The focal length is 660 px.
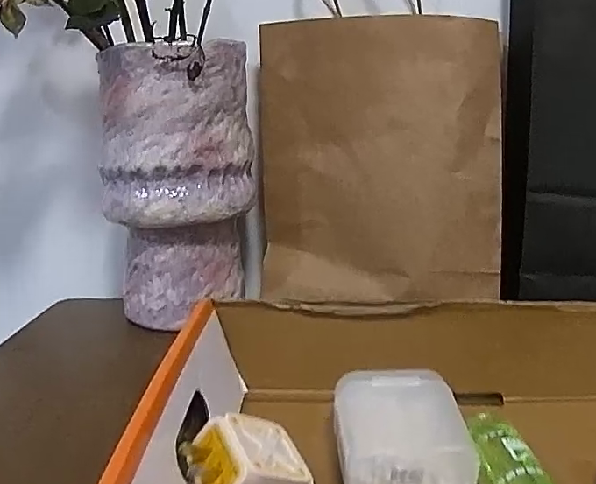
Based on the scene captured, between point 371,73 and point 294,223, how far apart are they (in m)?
0.148

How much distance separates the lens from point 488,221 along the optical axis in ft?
1.751

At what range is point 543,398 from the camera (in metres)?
0.413

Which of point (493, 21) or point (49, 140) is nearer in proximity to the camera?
point (493, 21)

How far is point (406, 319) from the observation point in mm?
405

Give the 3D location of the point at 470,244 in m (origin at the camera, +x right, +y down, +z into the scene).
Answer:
(0.143, 0.000, 0.535)

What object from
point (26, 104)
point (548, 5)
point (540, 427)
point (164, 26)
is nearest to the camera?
point (540, 427)

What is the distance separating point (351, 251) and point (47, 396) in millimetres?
277

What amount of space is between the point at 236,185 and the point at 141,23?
6.38 inches

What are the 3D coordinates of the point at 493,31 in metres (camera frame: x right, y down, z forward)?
(0.163, -0.185, 0.523)

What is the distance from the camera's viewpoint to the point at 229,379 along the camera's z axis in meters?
0.392

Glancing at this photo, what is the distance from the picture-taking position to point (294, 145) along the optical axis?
0.569 metres

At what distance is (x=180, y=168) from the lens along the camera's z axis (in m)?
0.505

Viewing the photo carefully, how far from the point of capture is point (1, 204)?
2.212ft

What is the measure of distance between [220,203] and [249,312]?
0.142 meters

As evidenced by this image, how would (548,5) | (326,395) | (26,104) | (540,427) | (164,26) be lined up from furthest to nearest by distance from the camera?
1. (26,104)
2. (164,26)
3. (548,5)
4. (326,395)
5. (540,427)

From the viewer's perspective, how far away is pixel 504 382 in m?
0.412

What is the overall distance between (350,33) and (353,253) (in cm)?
19.0

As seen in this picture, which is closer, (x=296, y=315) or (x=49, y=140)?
(x=296, y=315)

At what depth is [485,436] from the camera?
31.2cm

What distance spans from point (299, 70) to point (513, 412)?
0.336 metres

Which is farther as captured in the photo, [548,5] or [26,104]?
[26,104]

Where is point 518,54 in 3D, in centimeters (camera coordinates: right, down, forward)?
(18.3, -16.5, 52.1)
